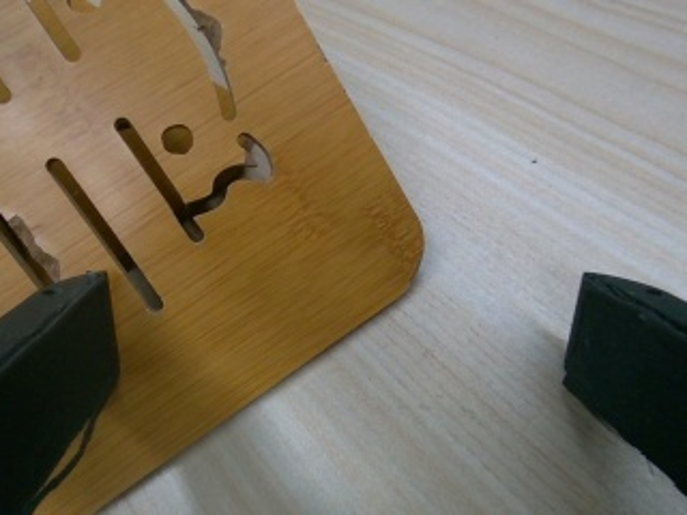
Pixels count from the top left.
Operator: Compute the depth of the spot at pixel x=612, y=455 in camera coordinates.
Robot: around 0.094 m
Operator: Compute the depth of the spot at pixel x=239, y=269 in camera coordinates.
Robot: around 0.088 m
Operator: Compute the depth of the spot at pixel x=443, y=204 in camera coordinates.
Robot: around 0.124 m
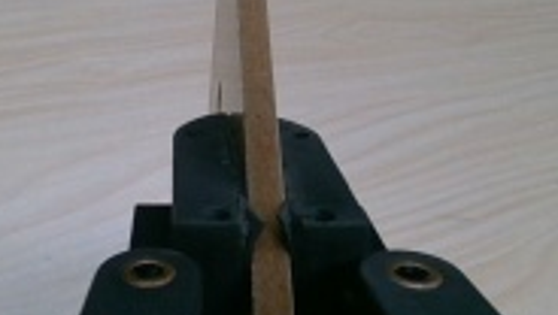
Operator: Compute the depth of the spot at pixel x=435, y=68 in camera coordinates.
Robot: around 0.441 m
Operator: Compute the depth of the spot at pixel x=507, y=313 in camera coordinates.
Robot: around 0.336 m
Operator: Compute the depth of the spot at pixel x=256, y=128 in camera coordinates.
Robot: around 0.093 m
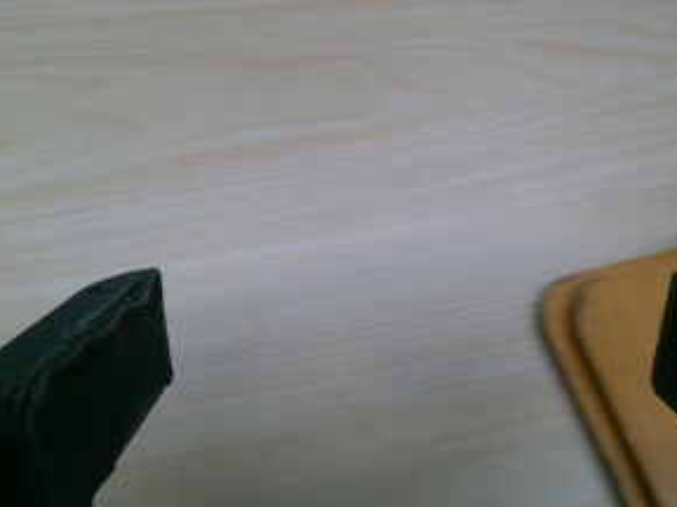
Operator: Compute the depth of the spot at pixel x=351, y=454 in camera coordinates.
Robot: around 0.119 m
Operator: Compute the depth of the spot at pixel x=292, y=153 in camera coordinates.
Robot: around 0.160 m
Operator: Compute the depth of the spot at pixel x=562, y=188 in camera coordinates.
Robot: around 0.157 m
